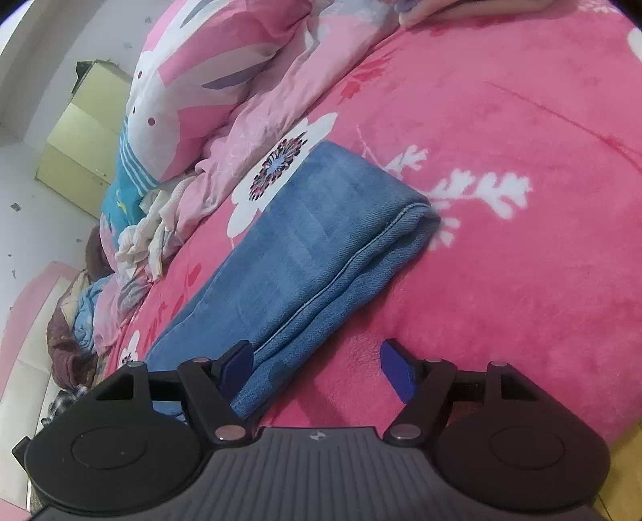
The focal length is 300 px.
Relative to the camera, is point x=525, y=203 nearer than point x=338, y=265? yes
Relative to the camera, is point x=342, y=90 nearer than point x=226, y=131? yes
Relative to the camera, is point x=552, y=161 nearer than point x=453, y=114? yes
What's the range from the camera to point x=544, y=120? 0.125 metres
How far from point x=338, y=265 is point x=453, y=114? 0.150 metres
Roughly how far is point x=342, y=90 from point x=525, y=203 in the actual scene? 0.407 metres
